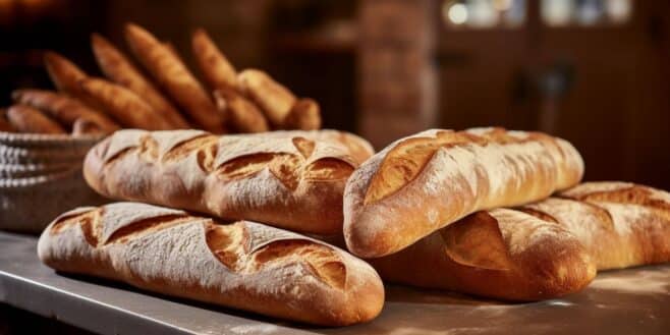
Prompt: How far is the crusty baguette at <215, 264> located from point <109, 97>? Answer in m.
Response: 0.52 meters or so.

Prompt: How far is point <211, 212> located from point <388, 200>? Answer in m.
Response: 0.24 meters or so.

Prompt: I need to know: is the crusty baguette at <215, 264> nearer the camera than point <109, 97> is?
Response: yes

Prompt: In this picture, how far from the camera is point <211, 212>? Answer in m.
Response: Roughly 1.58 meters.

